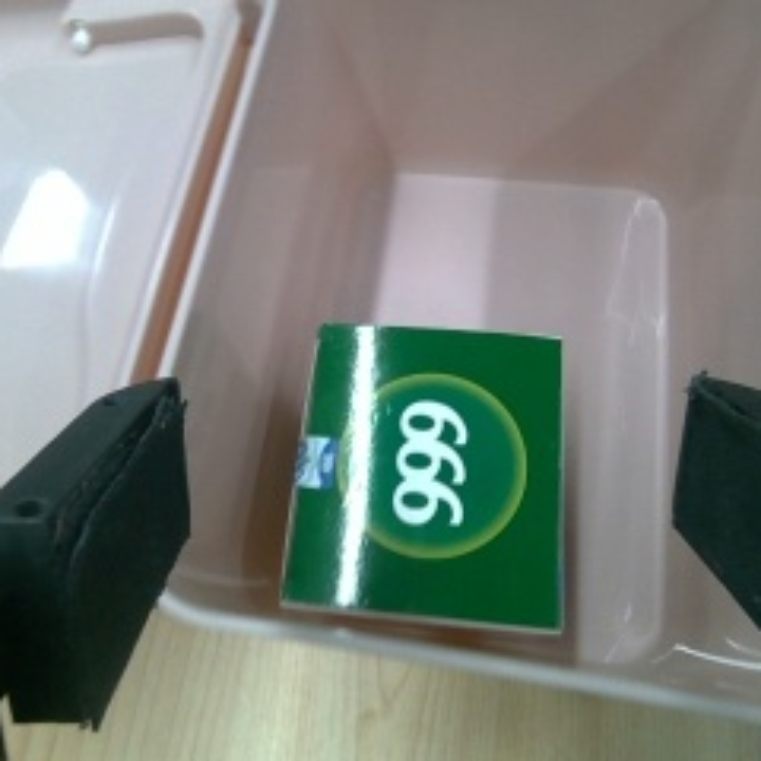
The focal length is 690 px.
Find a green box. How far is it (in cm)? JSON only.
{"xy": [423, 537], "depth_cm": 18.4}
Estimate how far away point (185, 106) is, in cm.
24.8
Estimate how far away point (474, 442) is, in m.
0.19
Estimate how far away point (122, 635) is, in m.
0.08
